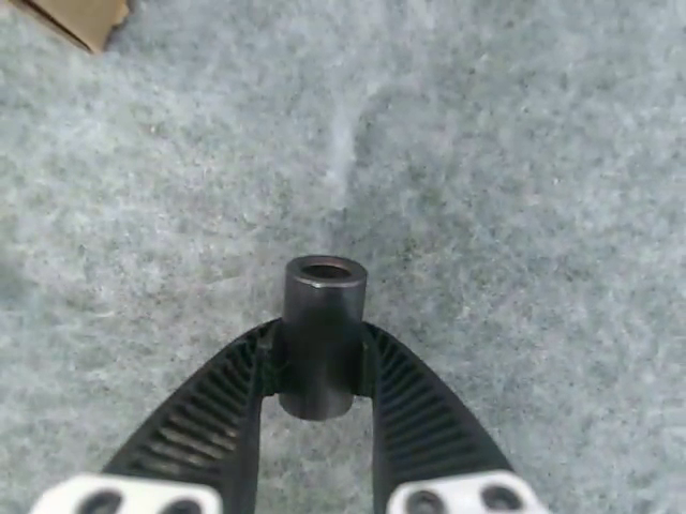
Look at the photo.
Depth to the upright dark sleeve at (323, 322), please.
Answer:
11 cm
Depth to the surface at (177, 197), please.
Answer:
14 cm
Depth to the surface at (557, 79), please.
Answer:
14 cm
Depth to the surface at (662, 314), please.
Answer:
15 cm
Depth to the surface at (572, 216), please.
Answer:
15 cm
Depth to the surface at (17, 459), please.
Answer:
14 cm
